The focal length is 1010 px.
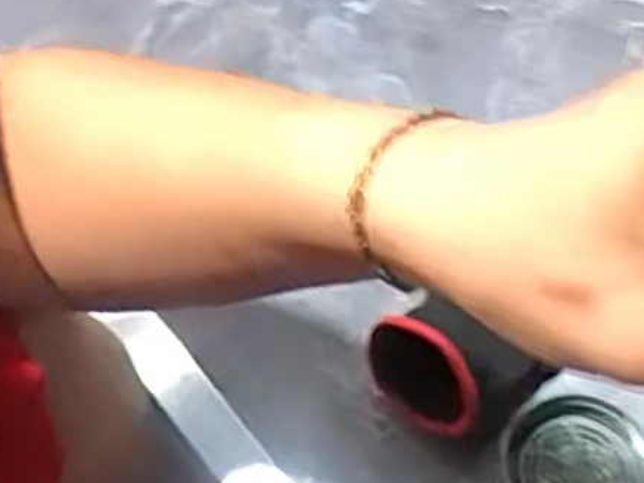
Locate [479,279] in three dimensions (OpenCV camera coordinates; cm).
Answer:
(3.4, 0.8, 21.4)

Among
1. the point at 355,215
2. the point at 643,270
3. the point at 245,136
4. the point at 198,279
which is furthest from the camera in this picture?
the point at 198,279

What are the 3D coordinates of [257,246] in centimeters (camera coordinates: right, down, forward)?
(-1.8, 0.2, 29.2)

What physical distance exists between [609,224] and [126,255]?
182mm

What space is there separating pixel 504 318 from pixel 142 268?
0.151 meters

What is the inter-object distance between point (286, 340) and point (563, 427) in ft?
0.467

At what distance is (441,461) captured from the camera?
1.517ft

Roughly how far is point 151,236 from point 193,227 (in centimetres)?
2.1

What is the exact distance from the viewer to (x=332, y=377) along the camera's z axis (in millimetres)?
487

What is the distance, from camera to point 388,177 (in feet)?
0.794

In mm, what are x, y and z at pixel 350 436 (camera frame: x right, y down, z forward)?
(13, 92, 475)

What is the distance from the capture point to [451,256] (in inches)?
8.67

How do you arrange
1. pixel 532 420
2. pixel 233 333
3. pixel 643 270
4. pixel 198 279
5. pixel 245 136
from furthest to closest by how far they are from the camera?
pixel 233 333 > pixel 532 420 > pixel 198 279 > pixel 245 136 > pixel 643 270

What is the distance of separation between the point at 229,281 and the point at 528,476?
0.600 ft

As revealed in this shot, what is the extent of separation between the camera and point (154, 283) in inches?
13.27

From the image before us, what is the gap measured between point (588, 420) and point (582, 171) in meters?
0.266

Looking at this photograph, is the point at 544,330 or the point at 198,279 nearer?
the point at 544,330

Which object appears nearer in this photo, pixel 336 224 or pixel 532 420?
pixel 336 224

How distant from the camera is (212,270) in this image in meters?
0.317

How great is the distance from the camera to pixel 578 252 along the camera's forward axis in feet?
0.641

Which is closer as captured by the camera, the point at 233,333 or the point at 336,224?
the point at 336,224

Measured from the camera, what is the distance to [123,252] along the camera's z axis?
0.329 meters

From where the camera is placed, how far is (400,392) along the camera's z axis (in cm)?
47.5
